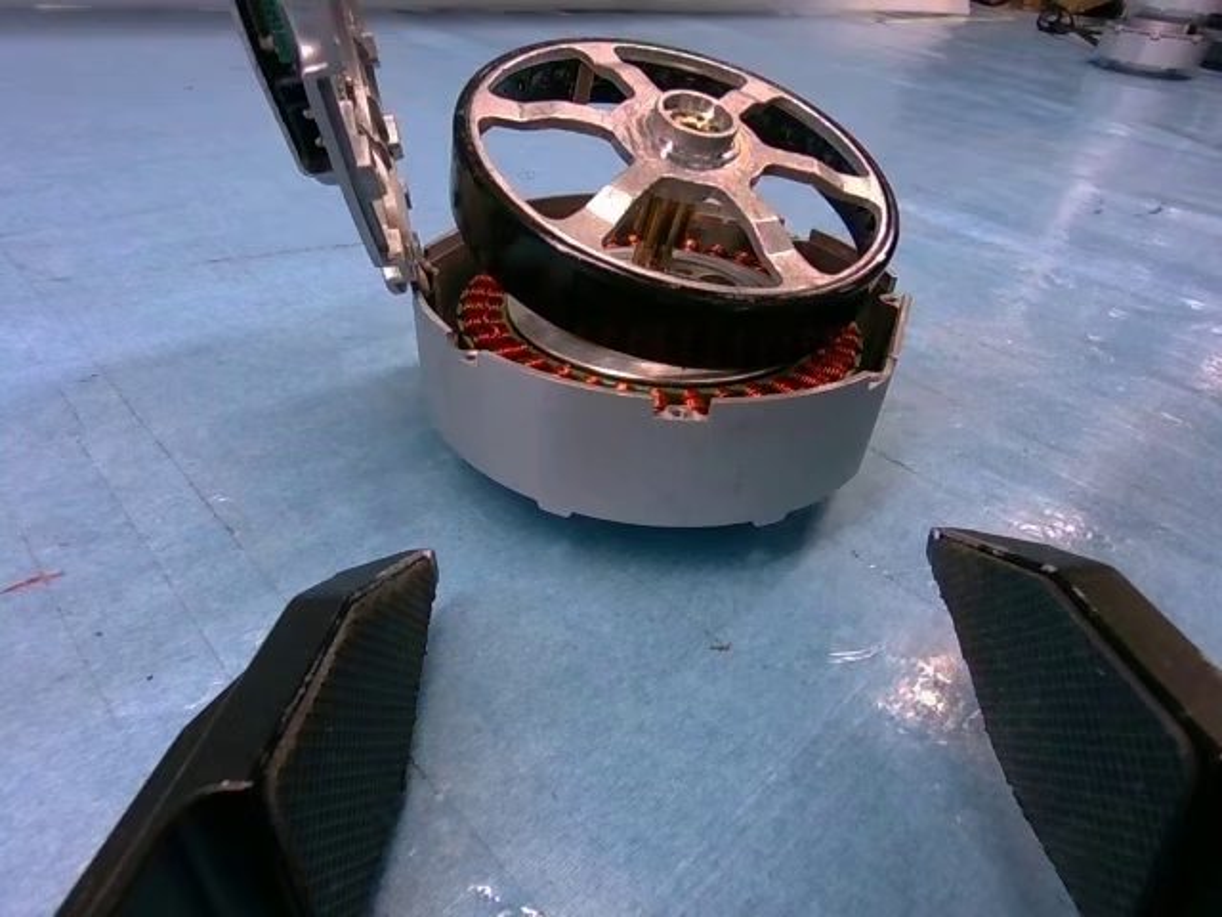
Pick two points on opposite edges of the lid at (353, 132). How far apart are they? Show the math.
Actual span ≈ 1.5 cm
Endpoints: (294, 158), (390, 116)
Span in pixels = √((390 - 294)² + (158 - 116)²) = 105 px
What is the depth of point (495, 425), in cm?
11.5
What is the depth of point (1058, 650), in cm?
7.6
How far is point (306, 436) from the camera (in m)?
0.14
